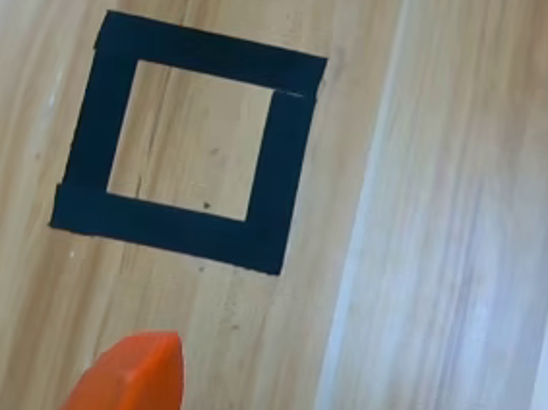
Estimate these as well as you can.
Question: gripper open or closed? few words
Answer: can't tell, not enough in view

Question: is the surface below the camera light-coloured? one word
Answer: yes

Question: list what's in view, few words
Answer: black tape square, light wood surface, orange tip

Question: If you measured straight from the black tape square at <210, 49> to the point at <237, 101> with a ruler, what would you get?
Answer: 2.7 cm

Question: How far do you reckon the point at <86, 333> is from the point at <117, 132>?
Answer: 9.0 cm

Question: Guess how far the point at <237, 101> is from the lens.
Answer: 35.3 cm

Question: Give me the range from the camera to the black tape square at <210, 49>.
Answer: 36.0 cm

